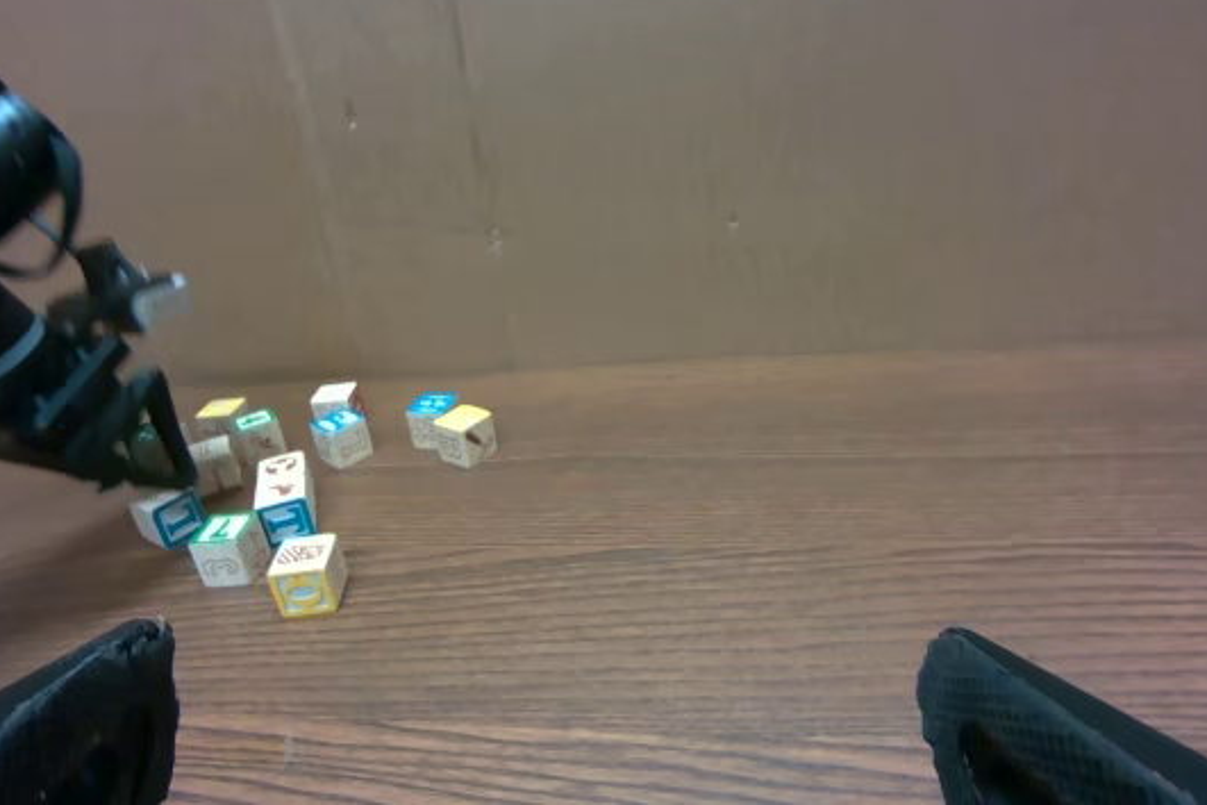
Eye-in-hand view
If air were blown at the lettered block at x=169, y=512 from the outside inward toward the photo's middle, which way would the lettered block at x=169, y=512 be pushed, right or left? Return JSON.
Answer:
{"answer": "right"}
To stop the cube at x=467, y=426 from being pushed sideways into the lettered block at x=169, y=512, which side of the cube at x=467, y=426 should a stopper go on, left or right, as the camera sees it? Return JSON.
Answer:
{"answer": "left"}
